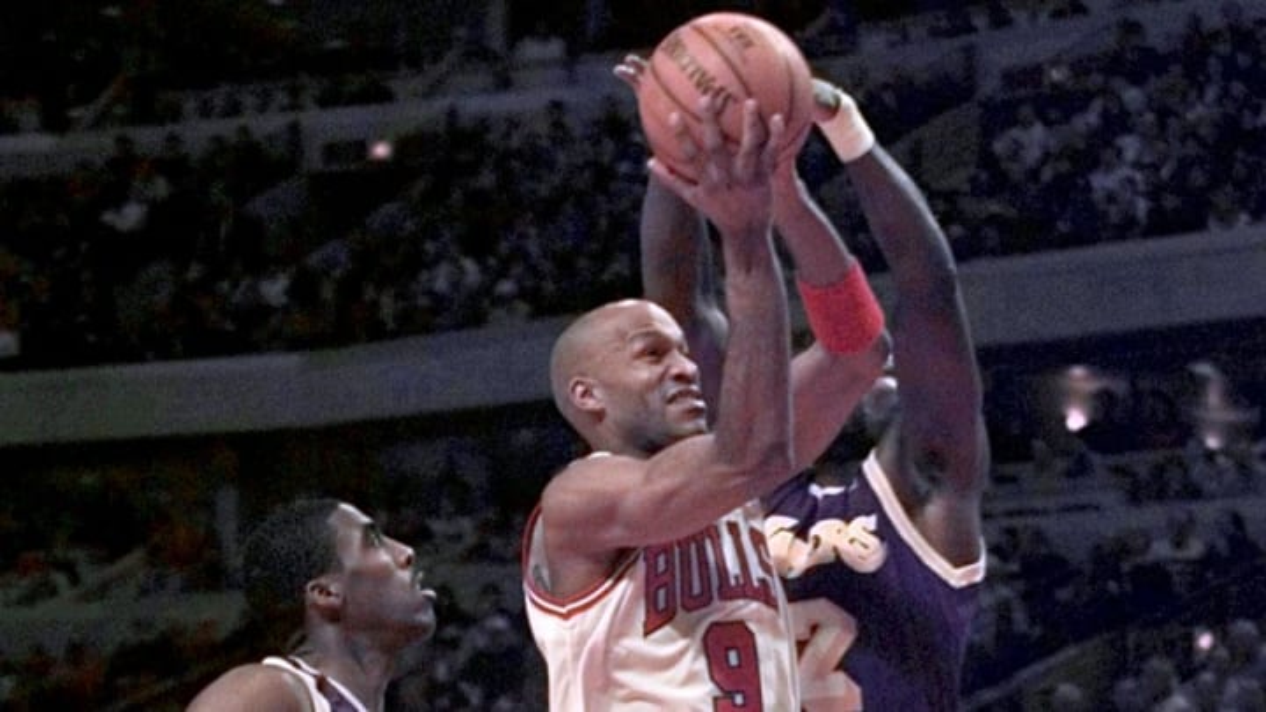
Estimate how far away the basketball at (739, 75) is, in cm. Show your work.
Endpoints: (635, 96), (812, 96)
Physical span ≈ 26.6 cm
Apparent span = 812 - 635 = 177 px
Focal length ≈ 4380 px
Depth = focal length * physical span / apparent span = 4380 * 26.6 / 177 = 658.2 cm
